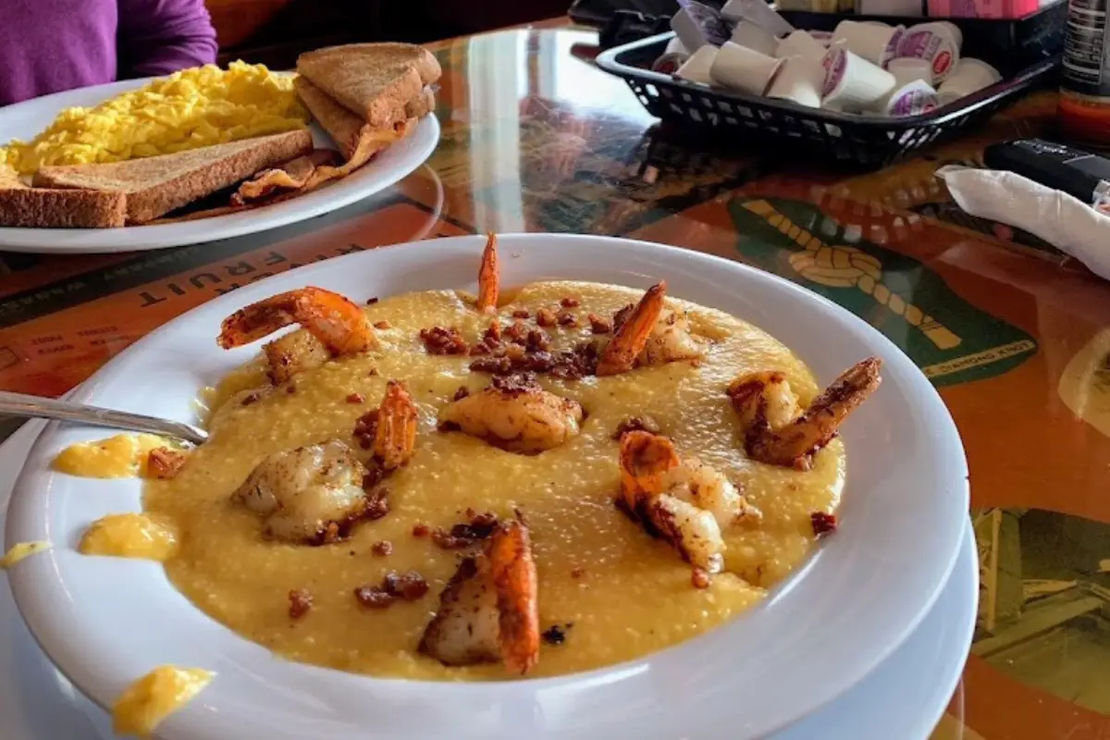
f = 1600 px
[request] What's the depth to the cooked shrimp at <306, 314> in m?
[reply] 0.533 metres
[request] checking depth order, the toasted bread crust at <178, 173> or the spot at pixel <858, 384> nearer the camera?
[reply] the spot at pixel <858, 384>
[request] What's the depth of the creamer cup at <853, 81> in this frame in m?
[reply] 0.745 metres
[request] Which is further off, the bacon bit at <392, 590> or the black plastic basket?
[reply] the black plastic basket
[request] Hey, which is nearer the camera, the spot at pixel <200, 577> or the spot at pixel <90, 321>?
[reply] the spot at pixel <200, 577>
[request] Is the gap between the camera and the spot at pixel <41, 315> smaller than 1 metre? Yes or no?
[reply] yes
